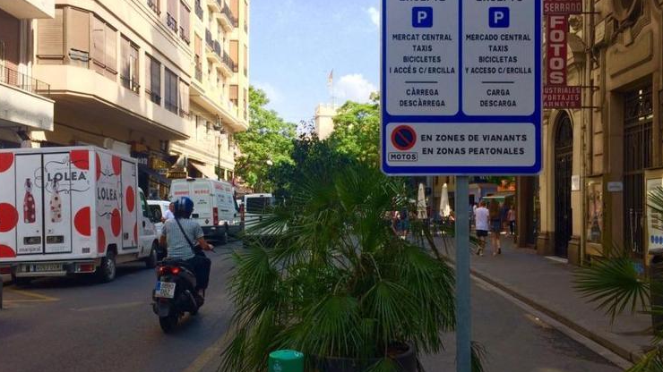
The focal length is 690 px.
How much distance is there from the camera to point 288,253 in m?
5.11

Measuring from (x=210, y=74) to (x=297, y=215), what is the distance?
1686 inches

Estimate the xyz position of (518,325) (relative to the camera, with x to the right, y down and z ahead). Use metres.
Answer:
(2.74, 2.06, 10.13)

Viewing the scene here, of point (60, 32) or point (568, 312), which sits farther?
point (60, 32)

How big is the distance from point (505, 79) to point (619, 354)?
5.98 meters

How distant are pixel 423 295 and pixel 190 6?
119 feet

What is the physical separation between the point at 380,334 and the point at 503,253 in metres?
18.7

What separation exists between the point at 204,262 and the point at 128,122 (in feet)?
70.4

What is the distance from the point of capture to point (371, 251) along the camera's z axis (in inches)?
200

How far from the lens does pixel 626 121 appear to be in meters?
16.3

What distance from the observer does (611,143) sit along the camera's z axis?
53.4 ft

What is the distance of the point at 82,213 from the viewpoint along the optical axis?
13.9 m

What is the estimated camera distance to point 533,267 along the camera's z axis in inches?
694

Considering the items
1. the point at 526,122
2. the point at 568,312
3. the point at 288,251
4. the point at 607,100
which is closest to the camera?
the point at 526,122

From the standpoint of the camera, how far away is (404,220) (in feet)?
17.0

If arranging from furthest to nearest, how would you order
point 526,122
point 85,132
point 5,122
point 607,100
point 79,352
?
point 85,132 > point 5,122 > point 607,100 > point 79,352 > point 526,122

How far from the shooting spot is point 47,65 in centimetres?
2289

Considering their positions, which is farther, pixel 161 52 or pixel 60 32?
pixel 161 52

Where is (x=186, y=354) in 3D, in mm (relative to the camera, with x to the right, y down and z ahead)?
(-1643, 1918, 7797)

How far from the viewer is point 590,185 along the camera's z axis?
16479mm

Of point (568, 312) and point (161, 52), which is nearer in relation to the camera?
point (568, 312)

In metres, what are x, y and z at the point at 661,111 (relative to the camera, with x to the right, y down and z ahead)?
(6.51, -1.48, 13.65)

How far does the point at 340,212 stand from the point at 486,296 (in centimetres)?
898
